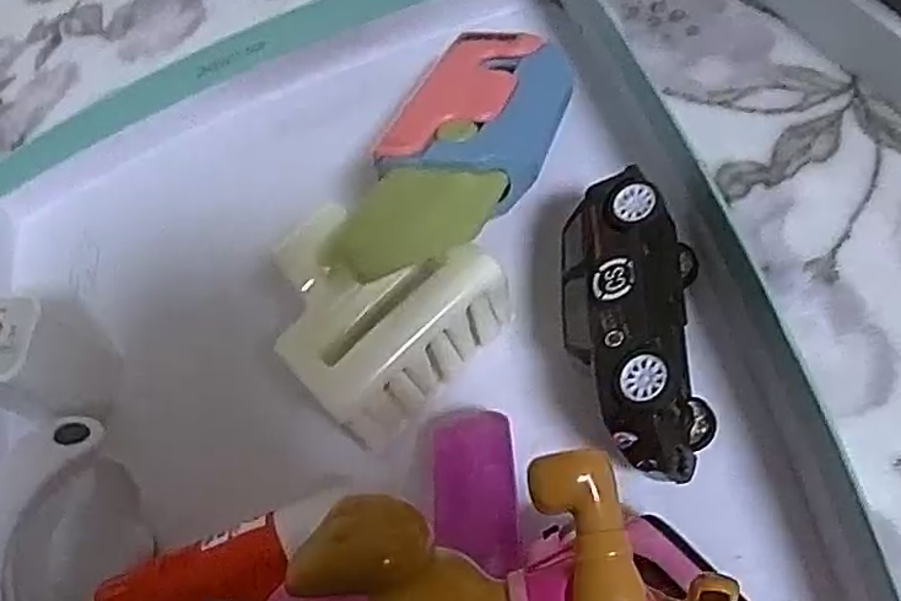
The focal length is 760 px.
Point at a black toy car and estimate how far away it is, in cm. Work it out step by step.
Pixel: (629, 327)
Edges: (563, 335), (686, 321)
Size in pixels = √((686 - 563)² + (335 - 321)²) = 124 px
Real size ≈ 2.8 cm
Distance from the camera = focal length · real size / size in pixels = 760 · 2.8 / 124 = 17.2 cm
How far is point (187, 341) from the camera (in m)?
0.215
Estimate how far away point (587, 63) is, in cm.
22.5
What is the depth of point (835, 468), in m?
0.148
